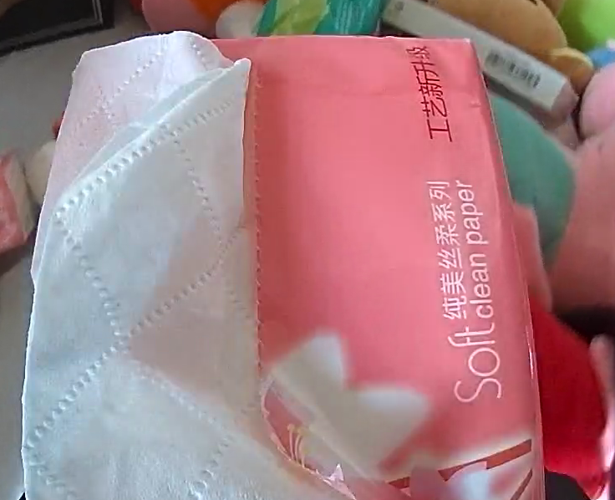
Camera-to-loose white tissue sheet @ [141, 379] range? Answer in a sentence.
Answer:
Along the camera's viewing axis, the loose white tissue sheet @ [141, 379] is 6.7 centimetres out.
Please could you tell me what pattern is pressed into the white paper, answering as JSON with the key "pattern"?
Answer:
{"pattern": "embossed dotted lines forming diamond shapes"}
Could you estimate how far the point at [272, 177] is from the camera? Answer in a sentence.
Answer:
The photo places the point at [272, 177] at a depth of 9.0 centimetres.
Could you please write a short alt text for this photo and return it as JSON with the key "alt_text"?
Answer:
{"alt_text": "An open pink pack of soft tissues with a white sheet sticking out, in front of colourful items"}
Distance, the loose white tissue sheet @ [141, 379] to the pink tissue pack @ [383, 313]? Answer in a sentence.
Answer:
A straight line from the loose white tissue sheet @ [141, 379] to the pink tissue pack @ [383, 313] would be 4.0 centimetres long.
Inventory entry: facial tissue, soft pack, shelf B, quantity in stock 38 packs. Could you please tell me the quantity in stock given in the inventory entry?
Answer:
38 packs
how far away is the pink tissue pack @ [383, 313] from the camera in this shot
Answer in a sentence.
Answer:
From the lens, the pink tissue pack @ [383, 313] is about 8.4 centimetres away.
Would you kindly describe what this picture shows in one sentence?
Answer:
A pink pack of paper tissues with white tissue coming out of its opening is seen up close, with various colourful objects behind it.
